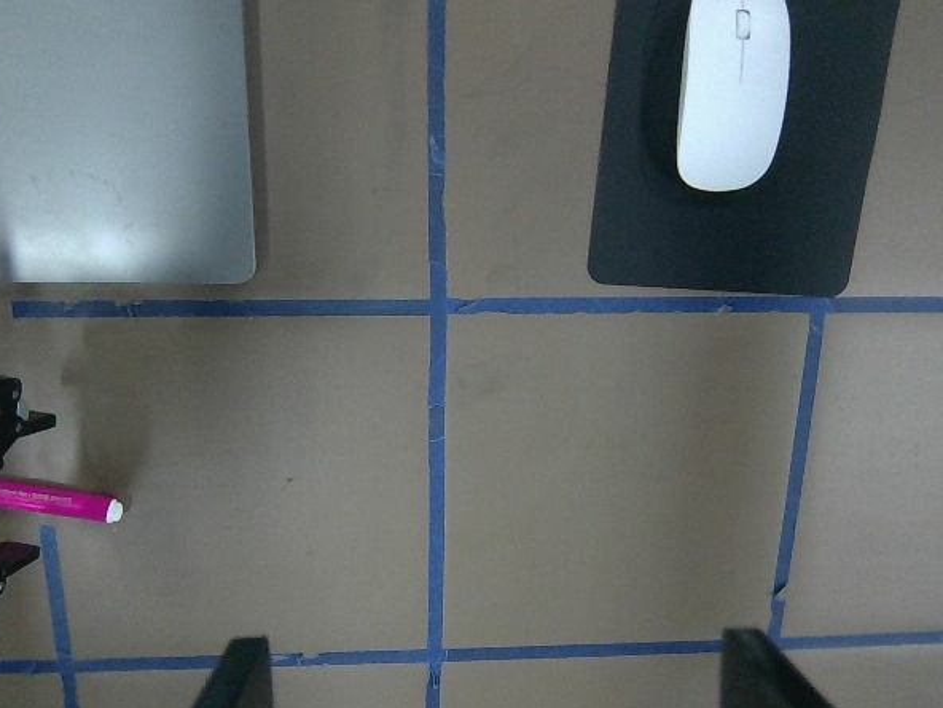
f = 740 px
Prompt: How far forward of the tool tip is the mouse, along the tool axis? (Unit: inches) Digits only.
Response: 10.4

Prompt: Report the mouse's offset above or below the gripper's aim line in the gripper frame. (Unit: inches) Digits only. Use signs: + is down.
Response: -7.9

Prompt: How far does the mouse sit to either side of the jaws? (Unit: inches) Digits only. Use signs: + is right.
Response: 5.9

